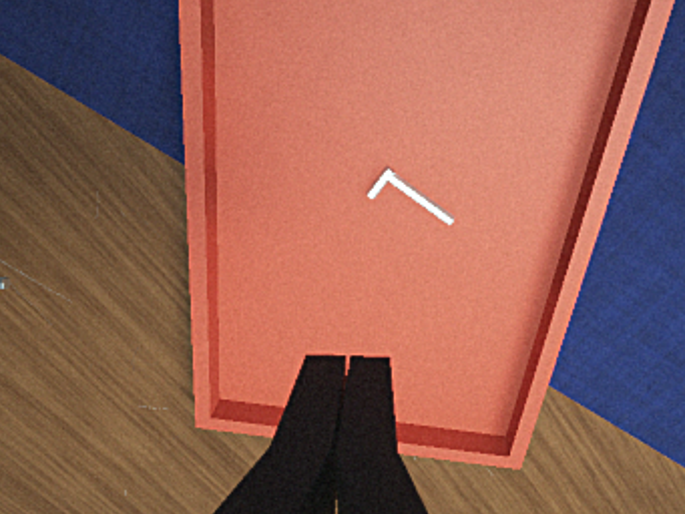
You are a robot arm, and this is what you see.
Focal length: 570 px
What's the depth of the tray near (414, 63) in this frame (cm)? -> 19.7
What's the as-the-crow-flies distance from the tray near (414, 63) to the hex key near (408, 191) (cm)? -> 4.6
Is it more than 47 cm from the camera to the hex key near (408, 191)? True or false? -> False.
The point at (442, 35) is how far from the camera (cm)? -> 19.2
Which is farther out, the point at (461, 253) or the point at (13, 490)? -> point at (13, 490)
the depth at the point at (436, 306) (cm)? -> 24.0
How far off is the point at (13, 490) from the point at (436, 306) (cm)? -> 26.3
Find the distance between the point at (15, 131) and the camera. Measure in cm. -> 23.6
